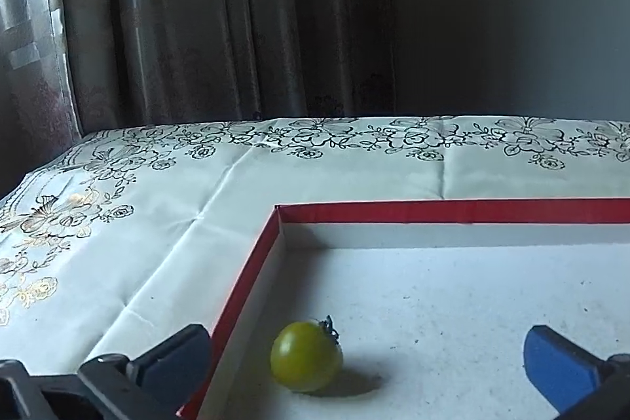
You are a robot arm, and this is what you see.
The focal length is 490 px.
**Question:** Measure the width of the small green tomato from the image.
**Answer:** Approximately 3.5cm

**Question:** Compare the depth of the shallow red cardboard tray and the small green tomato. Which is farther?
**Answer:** The shallow red cardboard tray

